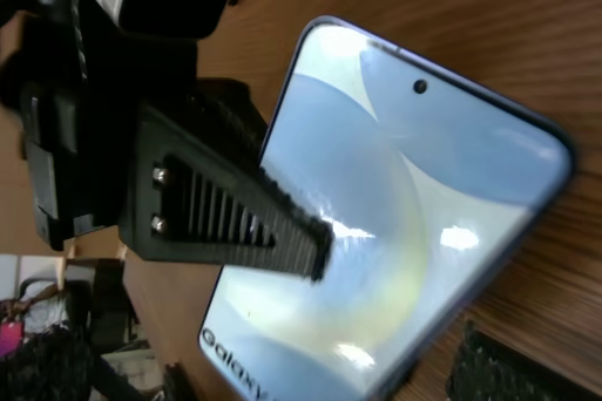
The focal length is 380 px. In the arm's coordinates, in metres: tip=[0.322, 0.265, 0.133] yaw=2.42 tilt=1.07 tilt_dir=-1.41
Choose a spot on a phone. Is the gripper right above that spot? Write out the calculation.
Phone: at (406, 154)
Where the gripper would land: (384, 334)
Error right in the image ≈ 0.022 m
Error up in the image ≈ 0.050 m
Image right, in the arm's axes = (cos(yaw), sin(yaw)) = (cos(2.42), sin(2.42)) = (-0.751, 0.661)
Image up, in the arm's axes = (-sin(yaw), cos(yaw)) = (-0.661, -0.751)
Move = error right * image right + error up * image up = 0.022 * (-0.751, 0.661) + 0.050 * (-0.661, -0.751) = (-0.050, -0.023) m
Goal = tip + move = (0.322, 0.265) + (-0.050, -0.023) = (0.272, 0.242) m
Distance to move = sqrt((-0.050)^2 + (-0.023)^2) = 0.055 m
Lined up (within 0.02 m)? 0.055 >= 0.02, so no
